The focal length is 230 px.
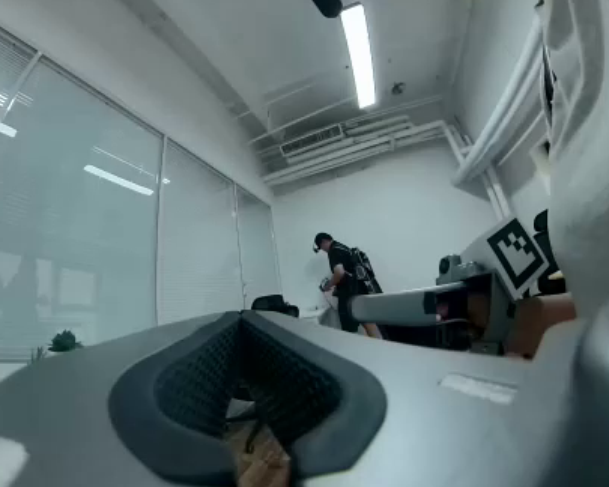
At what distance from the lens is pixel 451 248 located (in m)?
2.907

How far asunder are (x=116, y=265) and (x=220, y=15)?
225.1 centimetres

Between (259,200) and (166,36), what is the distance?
2.276 meters

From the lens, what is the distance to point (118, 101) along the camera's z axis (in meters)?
0.948

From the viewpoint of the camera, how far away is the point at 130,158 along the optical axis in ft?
3.545

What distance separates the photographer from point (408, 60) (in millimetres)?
2208

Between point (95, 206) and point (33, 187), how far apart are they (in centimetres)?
33.6

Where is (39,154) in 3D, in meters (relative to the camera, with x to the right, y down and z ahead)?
(-1.184, -0.364, 0.533)

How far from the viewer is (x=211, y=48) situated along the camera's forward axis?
154.6cm

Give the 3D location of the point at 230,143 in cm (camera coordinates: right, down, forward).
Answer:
(-85.7, -120.6, 245.8)

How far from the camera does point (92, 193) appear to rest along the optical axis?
2.715 feet

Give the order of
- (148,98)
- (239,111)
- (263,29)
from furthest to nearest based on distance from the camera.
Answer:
(239,111) > (263,29) > (148,98)

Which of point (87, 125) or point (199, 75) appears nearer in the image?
point (87, 125)

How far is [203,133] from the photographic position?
1.925m

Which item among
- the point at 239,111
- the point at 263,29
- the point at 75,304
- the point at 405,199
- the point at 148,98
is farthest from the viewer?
the point at 405,199

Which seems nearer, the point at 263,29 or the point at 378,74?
the point at 263,29

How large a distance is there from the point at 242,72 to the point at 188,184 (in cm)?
145.4

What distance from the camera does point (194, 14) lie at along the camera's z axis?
46.65 inches

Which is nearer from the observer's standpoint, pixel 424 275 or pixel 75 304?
pixel 75 304

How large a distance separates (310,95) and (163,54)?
1.839 meters

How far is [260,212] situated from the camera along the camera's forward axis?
2966mm

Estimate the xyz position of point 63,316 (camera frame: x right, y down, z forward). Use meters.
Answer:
(-1.005, 0.387, 0.645)

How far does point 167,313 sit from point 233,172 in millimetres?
1728
